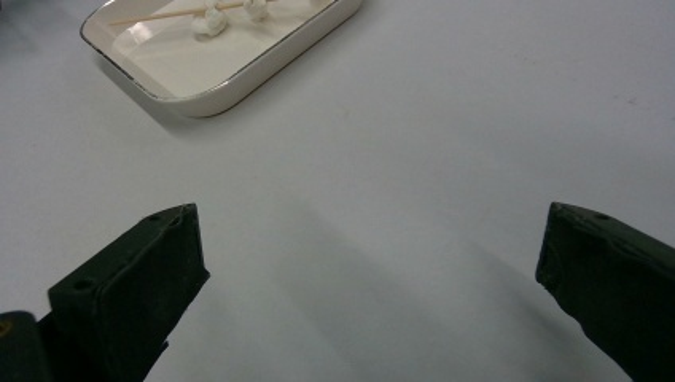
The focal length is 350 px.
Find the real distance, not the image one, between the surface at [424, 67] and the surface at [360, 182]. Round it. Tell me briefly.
Somewhere around 0.07 m.

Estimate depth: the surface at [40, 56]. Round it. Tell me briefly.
Close to 0.25 m.

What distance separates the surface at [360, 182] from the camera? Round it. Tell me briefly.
It's roughly 0.14 m from the lens.

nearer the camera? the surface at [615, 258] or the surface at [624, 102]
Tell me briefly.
Looks like the surface at [615, 258].

